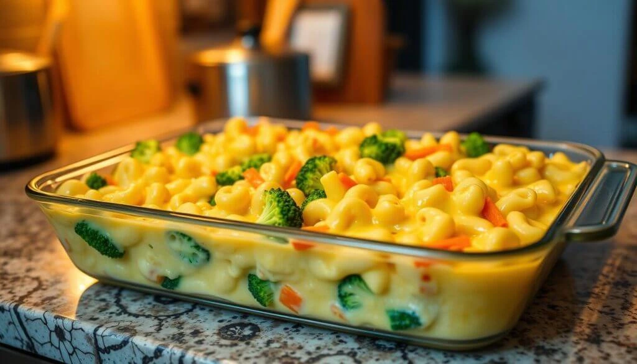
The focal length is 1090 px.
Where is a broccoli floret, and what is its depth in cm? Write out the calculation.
Location: (97, 239)
Edges: (76, 224), (121, 257)
Apparent span = sqrt((121 - 76)^2 + (257 - 224)^2) = 56 px
Physical span ≈ 3.7 cm
Distance = focal length * physical span / apparent span = 1090 * 3.7 / 56 = 72.0 cm
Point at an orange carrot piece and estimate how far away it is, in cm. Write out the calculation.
Location: (426, 151)
Edges: (404, 155), (450, 146)
Apparent span = sqrt((450 - 404)^2 + (155 - 146)^2) = 47 px
Physical span ≈ 3.6 cm
Distance = focal length * physical span / apparent span = 1090 * 3.6 / 47 = 83.5 cm
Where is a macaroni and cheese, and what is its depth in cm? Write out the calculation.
Location: (327, 202)
Edges: (45, 210), (545, 229)
Apparent span = sqrt((545 - 45)^2 + (229 - 210)^2) = 500 px
Physical span ≈ 32.9 cm
Distance = focal length * physical span / apparent span = 1090 * 32.9 / 500 = 71.7 cm
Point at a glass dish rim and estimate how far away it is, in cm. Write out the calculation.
Location: (301, 233)
Edges: (25, 188), (578, 201)
Apparent span = sqrt((578 - 25)^2 + (201 - 188)^2) = 553 px
Physical span ≈ 34.6 cm
Distance = focal length * physical span / apparent span = 1090 * 34.6 / 553 = 68.2 cm
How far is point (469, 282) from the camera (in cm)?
63.2
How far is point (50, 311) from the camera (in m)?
0.745
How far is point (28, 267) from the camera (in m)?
0.835
